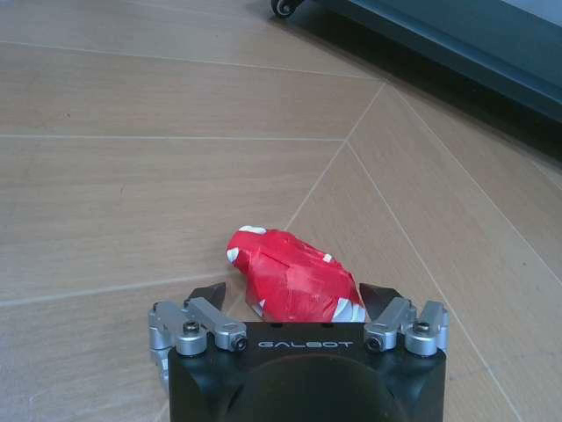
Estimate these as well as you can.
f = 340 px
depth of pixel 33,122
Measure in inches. ~10.6 in
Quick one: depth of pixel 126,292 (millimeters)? ~202 mm
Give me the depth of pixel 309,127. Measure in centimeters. ~36.4 cm
